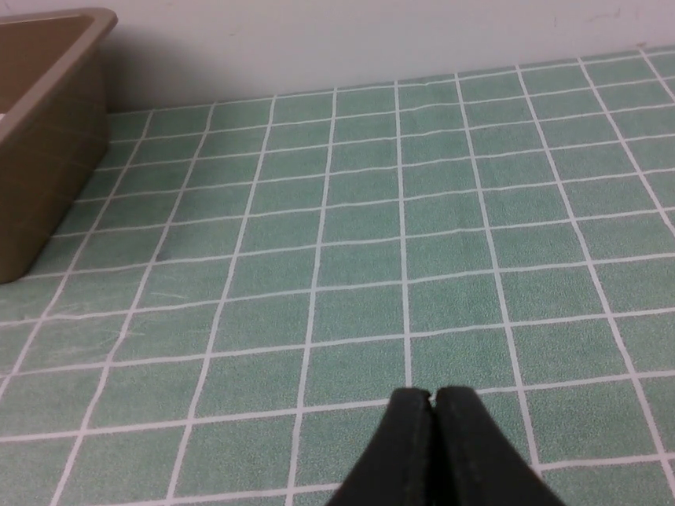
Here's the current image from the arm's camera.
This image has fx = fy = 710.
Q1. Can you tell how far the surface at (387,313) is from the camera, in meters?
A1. The camera is 0.353 m from the surface at (387,313).

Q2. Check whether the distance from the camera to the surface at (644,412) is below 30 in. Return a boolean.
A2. true

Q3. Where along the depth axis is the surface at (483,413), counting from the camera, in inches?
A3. Estimated at 4.0 in.

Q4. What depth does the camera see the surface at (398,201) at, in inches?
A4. Maybe 17.0 in.

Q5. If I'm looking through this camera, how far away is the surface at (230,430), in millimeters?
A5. 312 mm from the camera.

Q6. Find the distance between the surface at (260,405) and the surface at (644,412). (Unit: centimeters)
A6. They're about 16.4 cm apart.

